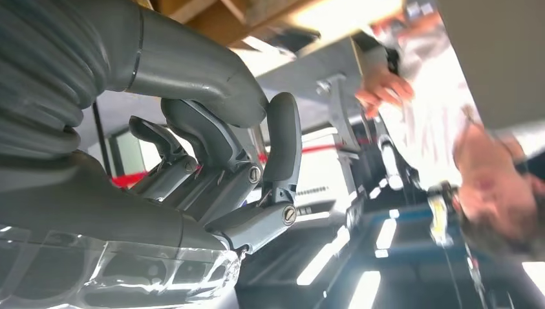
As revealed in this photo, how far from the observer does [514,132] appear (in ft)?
0.663

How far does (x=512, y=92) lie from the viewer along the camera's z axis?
8.22 inches

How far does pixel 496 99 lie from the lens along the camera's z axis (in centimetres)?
21.3

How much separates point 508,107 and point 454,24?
8.7 cm

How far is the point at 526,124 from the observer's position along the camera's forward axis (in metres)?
0.200

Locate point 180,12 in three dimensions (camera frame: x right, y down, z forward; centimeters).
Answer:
(-5.3, -8.2, 16.1)

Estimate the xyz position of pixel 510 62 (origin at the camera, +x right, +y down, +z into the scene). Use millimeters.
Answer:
(183, -71, 214)

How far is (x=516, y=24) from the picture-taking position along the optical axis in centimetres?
21.8

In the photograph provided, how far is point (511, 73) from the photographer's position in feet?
0.697

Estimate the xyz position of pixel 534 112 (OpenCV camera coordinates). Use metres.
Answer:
(0.188, -0.030, 0.199)

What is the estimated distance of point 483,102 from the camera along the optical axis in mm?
217

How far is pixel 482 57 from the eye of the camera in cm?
22.5

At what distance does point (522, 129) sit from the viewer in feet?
0.657
